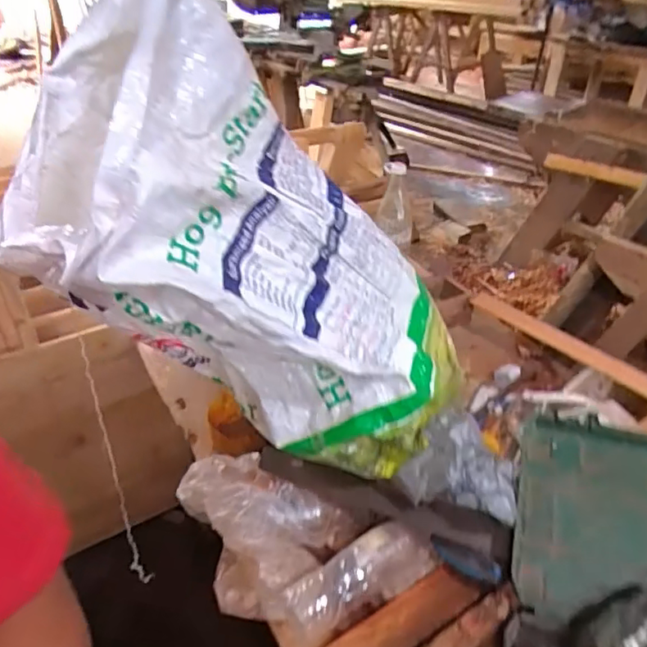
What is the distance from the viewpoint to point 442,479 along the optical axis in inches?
27.07

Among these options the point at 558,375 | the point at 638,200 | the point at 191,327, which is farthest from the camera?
the point at 638,200

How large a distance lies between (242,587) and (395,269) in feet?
1.477

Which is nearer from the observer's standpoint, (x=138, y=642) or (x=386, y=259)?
(x=386, y=259)

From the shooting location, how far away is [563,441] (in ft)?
2.492

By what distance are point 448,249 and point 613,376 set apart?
1.981 meters

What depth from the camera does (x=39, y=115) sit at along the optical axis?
505 mm

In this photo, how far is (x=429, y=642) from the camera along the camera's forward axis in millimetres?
617

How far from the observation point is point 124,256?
449mm

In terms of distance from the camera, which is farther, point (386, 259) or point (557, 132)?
point (557, 132)

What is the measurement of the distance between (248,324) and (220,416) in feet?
1.439

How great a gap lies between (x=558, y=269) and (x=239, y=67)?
2.150 meters

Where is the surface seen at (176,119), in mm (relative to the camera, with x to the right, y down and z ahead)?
(-127, -176, 474)

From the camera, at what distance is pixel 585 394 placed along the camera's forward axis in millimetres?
911

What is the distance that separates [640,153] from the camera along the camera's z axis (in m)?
1.933

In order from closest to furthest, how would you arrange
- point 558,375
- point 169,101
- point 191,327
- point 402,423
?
point 169,101
point 191,327
point 402,423
point 558,375

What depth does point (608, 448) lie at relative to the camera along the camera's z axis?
2.440ft

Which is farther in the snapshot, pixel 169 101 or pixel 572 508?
pixel 572 508

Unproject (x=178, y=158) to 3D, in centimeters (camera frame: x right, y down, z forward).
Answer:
(-12.1, -13.8, 46.0)

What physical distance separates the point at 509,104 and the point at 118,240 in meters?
2.424

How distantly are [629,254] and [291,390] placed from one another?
47.10 inches

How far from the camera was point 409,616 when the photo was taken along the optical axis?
2.133ft

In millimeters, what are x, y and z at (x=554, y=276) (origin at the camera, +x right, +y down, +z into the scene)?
(995, -204, 2365)
